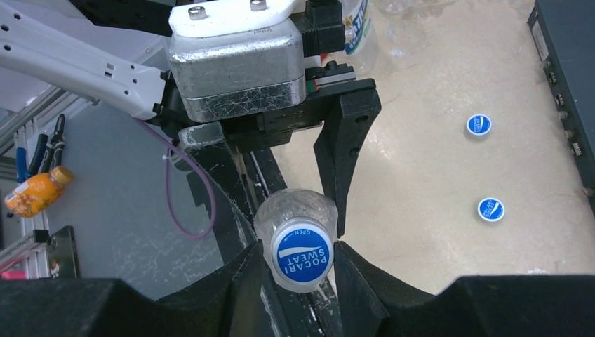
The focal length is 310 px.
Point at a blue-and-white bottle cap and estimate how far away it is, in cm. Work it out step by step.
Position in the image: (490, 207)
Edge pixels: (491, 198), (491, 221)
Span in pixels = 221 - 198 = 23 px
Physical span ≈ 2.8 cm
Distance from the camera = focal length × physical span / span in pixels = 310 × 2.8 / 23 = 37.7 cm
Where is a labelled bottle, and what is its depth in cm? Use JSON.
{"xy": [296, 242], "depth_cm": 14.1}
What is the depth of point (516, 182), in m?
0.374
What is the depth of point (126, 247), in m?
0.578
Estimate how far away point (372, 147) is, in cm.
45.1
